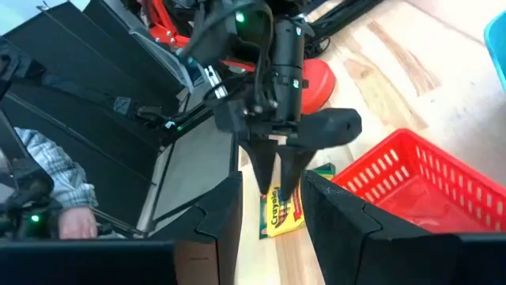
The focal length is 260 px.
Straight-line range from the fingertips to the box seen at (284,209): 23.6 cm.
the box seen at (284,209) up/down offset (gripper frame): Down: 14.2 cm.
